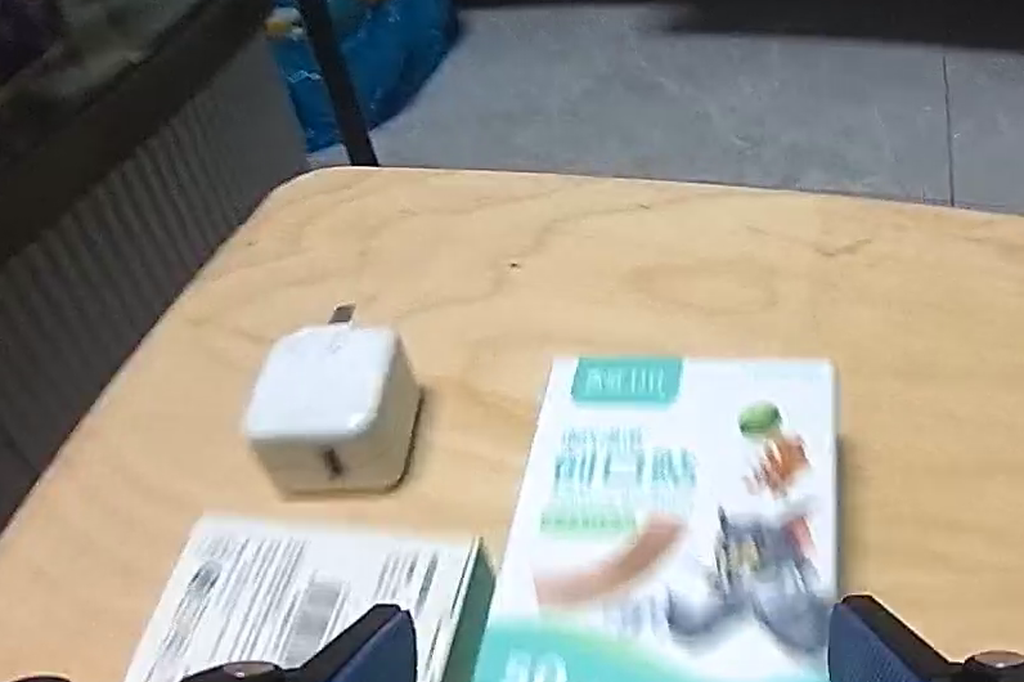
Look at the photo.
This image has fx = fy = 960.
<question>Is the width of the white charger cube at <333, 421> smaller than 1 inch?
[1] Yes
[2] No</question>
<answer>[2]</answer>
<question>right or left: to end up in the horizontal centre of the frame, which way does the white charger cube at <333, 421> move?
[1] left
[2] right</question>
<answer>[2]</answer>
